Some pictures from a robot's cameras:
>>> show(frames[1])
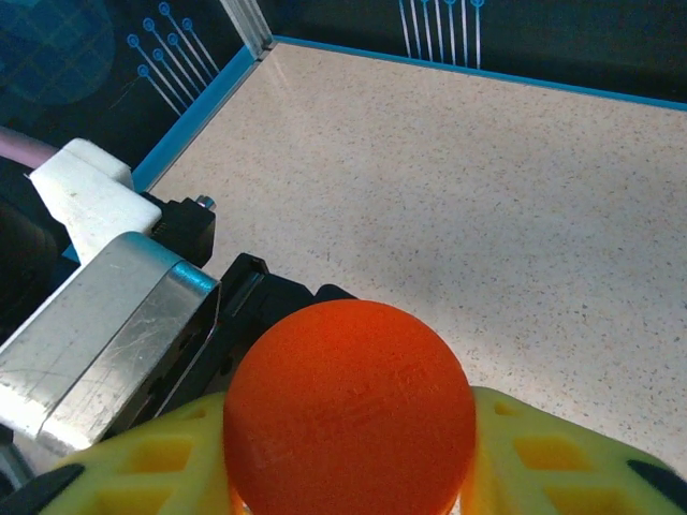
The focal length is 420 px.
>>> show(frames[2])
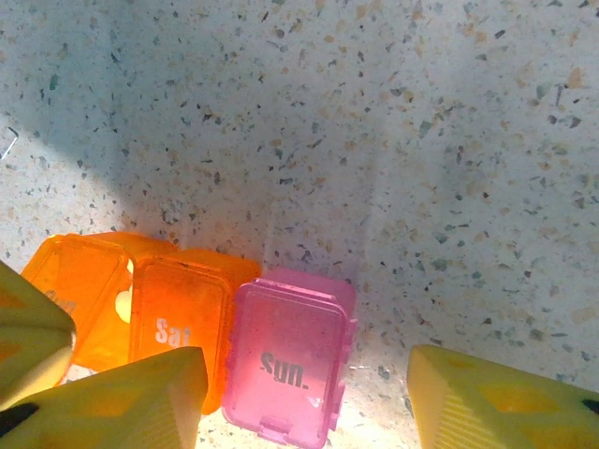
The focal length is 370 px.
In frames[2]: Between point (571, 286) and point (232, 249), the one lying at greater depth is point (232, 249).
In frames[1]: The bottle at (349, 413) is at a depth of 76 mm.
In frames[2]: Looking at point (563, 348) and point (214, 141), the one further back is point (214, 141).
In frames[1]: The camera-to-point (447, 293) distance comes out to 429 mm.
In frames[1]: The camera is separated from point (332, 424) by 75 mm.
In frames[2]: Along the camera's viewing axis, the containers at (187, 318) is 94 mm out.
